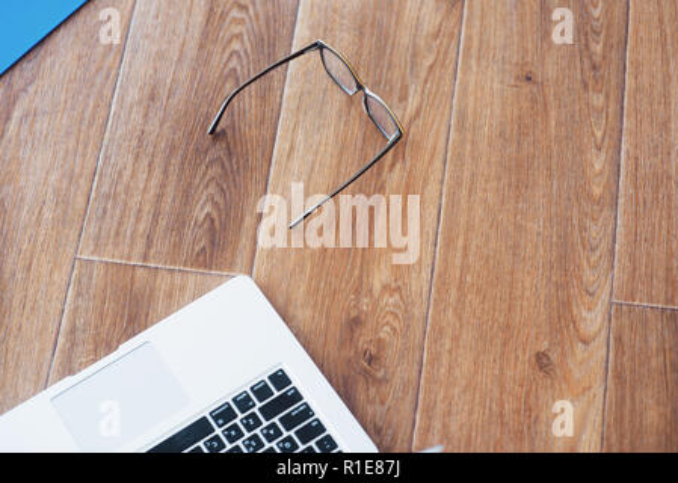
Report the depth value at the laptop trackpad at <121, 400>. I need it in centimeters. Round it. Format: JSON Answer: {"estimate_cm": 90}
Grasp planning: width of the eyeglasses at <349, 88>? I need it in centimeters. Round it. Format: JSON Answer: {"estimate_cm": 15}
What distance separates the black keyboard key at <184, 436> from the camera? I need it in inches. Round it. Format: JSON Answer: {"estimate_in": 35}
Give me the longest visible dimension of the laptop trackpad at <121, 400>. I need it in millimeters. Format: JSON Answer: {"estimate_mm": 110}
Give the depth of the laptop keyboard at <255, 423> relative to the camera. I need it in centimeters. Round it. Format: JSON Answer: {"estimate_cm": 89}
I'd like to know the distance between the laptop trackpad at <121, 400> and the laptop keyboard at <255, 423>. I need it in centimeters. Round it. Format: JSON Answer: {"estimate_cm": 13}
